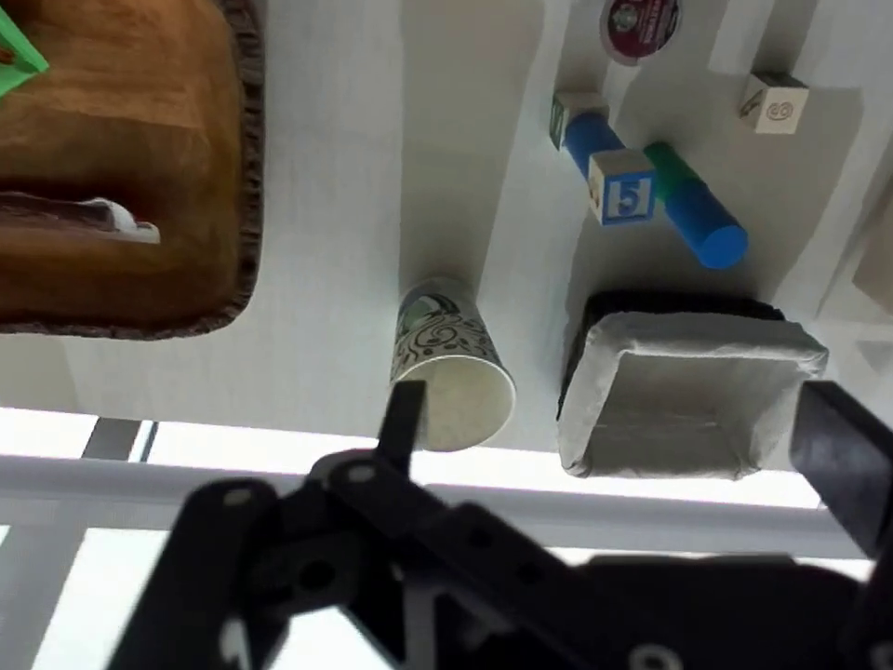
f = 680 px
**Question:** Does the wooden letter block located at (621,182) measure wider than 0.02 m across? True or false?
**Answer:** True

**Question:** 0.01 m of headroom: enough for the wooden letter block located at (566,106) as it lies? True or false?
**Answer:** False

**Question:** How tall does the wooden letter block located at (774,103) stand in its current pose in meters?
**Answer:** 0.029 m

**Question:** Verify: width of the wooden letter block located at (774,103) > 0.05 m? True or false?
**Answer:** False

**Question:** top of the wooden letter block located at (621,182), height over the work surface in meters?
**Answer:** 0.121 m

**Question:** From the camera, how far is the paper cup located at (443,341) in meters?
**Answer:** 0.438 m

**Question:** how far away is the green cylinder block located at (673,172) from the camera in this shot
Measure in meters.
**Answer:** 0.445 m

